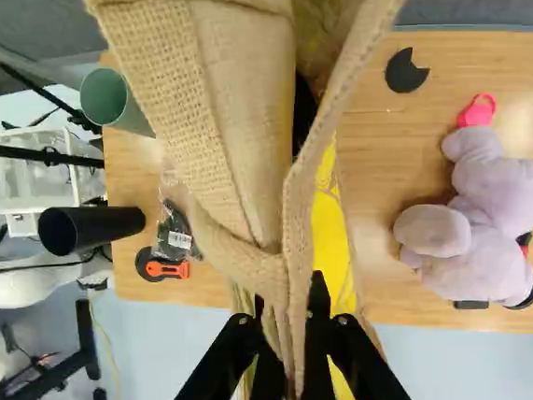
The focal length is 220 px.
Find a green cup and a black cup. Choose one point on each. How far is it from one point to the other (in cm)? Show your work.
Green cup: at (107, 101), depth: about 37.9 cm
Black cup: at (78, 236), depth: about 38.4 cm
Offset in the image plane: about 24.3 cm
Depth offset = 38.4 - 37.9 = 0.5 cm
Total distance = sqrt(offset in the image plane^2 + depth offset^2) = sqrt(24.3^2 + 0.5^2) = 24.3 cm
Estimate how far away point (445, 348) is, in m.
1.204
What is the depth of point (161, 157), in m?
0.520
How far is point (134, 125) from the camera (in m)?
0.377
